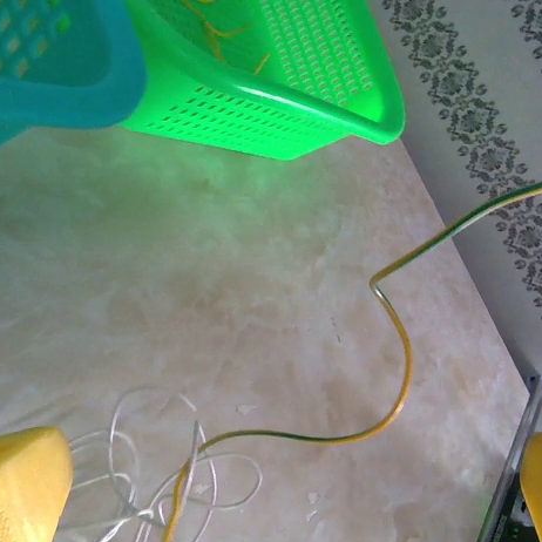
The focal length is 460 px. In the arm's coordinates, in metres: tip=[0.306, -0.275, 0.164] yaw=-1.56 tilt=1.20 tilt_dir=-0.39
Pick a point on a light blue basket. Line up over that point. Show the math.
Light blue basket: at (12, 65)
Going straight down, the gripper lands at: (33, 515)
Gap right in the image ≈ -0.075 m
Gap up in the image ≈ 0.150 m
Image right, in the arm's axes = (cos(yaw), sin(yaw)) = (cos(-1.56), sin(-1.56)) = (0.011, -1.000)
Image up, in the arm's axes = (-sin(yaw), cos(yaw)) = (1.000, 0.011)
Move = gap right * image right + gap up * image up = -0.075 * (0.011, -1.000) + 0.150 * (1.000, 0.011) = (0.149, 0.077) m
New position = tip + move = (0.306, -0.275) + (0.149, 0.077) = (0.455, -0.198) m
Length of the move = sqrt(0.149^2 + 0.077^2) = 0.168 m
Lined up already (within 0.02 m)? 0.168 >= 0.02, so no
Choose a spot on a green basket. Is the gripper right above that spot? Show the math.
Green basket: at (325, 87)
Going straight down, the gripper lands at: (33, 515)
Gap right in the image ≈ 0.120 m
Gap up in the image ≈ 0.341 m
Image right, in the arm's axes = (cos(yaw), sin(yaw)) = (cos(-1.56), sin(-1.56)) = (0.011, -1.000)
Image up, in the arm's axes = (-sin(yaw), cos(yaw)) = (1.000, 0.011)
Move = gap right * image right + gap up * image up = 0.120 * (0.011, -1.000) + 0.341 * (1.000, 0.011) = (0.342, -0.116) m
New position = tip + move = (0.306, -0.275) + (0.342, -0.116) = (0.648, -0.391) m
Length of the move = sqrt(0.342^2 + (-0.116)^2) = 0.361 m
Lined up (within 0.02 m)? 0.361 >= 0.02, so no
